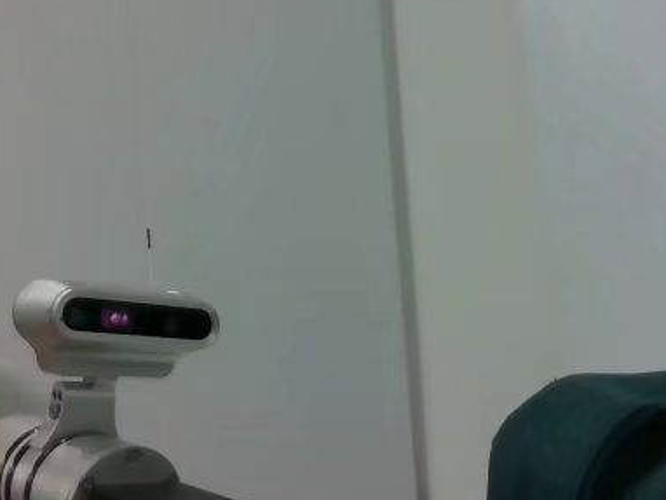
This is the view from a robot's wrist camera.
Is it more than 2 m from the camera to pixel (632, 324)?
no
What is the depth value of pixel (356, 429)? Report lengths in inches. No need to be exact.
Along the camera's viewing axis, pixel (356, 429) is 55 in out.
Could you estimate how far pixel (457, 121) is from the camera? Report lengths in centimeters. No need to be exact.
Relative to the camera, pixel (457, 121) sits at a depth of 123 cm.
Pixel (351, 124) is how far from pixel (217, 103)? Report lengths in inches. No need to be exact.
The distance from pixel (217, 103) to pixel (351, 124) is 7 in.
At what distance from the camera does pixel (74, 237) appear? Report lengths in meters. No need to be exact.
Along the camera's viewing axis, pixel (74, 237) is 1.34 m out.
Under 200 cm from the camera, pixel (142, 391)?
yes
